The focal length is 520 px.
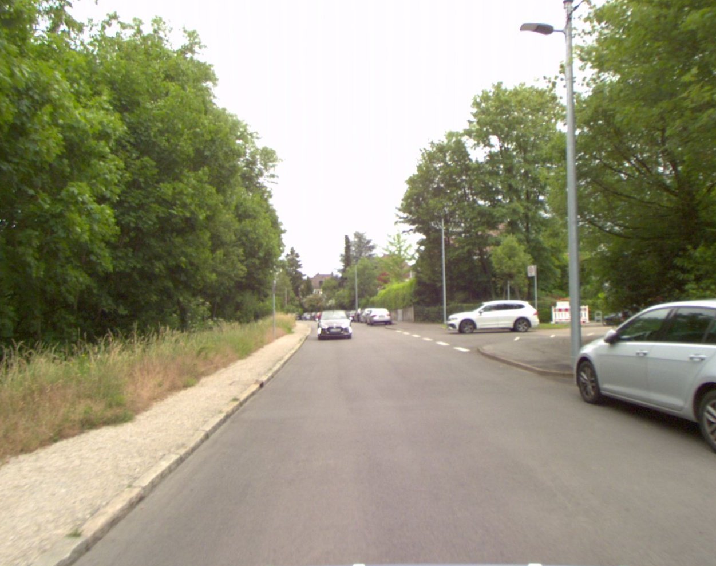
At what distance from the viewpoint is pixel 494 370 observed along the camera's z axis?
11997 millimetres

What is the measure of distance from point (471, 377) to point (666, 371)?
231 inches

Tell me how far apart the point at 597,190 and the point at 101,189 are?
11.9 meters

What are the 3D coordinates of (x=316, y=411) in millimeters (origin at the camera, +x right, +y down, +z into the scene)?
(-657, 2057, 8262)

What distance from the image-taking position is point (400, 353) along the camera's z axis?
17455 millimetres

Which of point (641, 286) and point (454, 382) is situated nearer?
point (454, 382)

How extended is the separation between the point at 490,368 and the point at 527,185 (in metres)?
32.5

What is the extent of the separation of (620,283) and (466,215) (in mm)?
24235

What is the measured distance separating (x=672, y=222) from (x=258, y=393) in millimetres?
10138

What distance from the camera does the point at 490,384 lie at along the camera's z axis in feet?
33.0

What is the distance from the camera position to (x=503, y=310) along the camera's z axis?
26812 millimetres

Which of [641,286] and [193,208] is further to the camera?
[641,286]

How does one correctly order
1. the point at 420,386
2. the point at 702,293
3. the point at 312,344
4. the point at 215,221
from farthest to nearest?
the point at 312,344
the point at 215,221
the point at 702,293
the point at 420,386

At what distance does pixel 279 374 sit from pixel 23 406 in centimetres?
700

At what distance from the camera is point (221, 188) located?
672 inches

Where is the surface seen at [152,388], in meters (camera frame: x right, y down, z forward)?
(-3.59, 1.85, 9.06)

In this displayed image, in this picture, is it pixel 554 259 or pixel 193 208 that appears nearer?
pixel 193 208

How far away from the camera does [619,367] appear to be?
21.1ft

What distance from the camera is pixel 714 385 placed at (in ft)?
15.6

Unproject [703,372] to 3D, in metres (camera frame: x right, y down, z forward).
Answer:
(3.32, 0.86, 4.96)

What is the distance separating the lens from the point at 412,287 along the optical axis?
1792 inches

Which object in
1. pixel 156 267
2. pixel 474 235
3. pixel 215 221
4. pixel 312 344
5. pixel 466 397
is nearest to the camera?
pixel 466 397

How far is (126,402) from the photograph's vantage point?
784 centimetres
